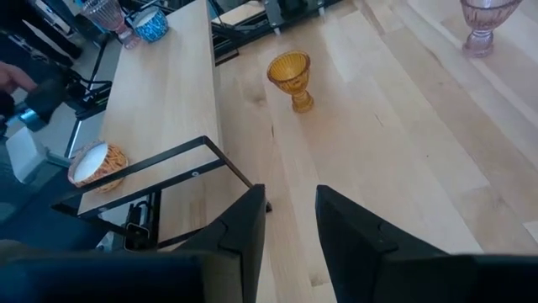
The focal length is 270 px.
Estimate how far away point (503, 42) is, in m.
0.405
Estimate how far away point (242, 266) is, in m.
0.060
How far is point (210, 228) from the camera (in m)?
0.069
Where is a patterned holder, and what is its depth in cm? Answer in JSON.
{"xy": [114, 163], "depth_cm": 31.6}
